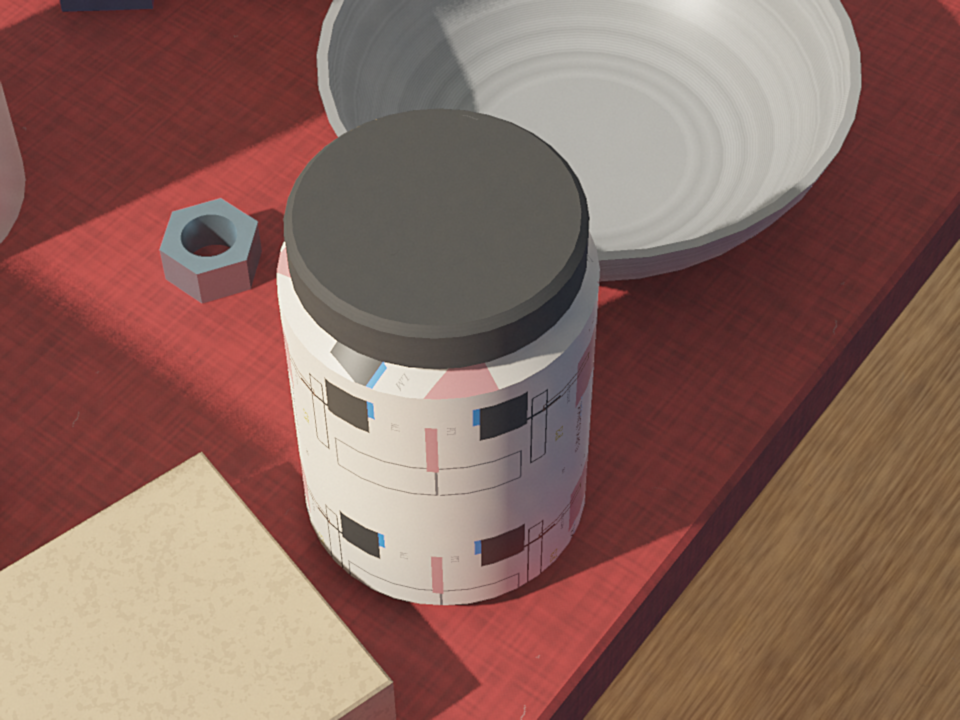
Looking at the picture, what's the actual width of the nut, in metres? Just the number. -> 0.029
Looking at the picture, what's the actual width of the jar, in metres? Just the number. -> 0.072
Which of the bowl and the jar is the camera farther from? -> bowl
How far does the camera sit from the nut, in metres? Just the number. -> 0.584
